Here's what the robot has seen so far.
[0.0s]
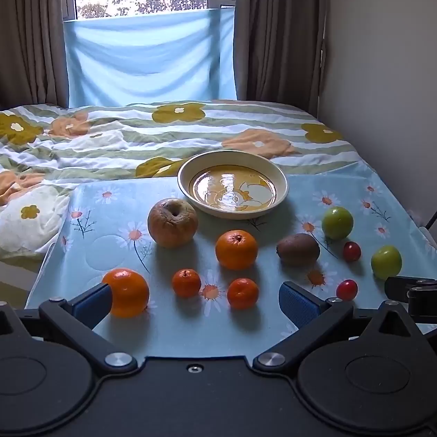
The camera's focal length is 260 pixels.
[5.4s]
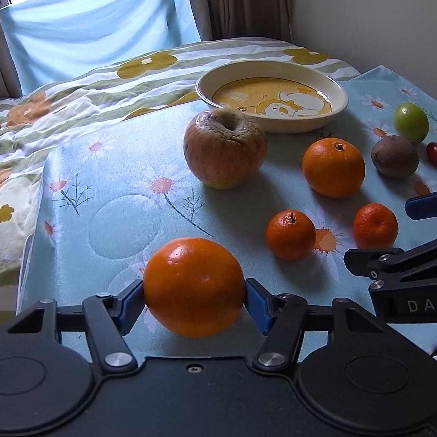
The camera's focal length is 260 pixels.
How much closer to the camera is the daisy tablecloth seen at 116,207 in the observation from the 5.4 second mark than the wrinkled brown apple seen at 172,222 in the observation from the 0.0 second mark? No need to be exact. 11 cm
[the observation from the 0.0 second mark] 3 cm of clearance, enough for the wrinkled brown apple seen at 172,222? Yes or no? no
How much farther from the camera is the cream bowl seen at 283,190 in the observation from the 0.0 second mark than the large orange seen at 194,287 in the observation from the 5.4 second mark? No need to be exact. 31 cm
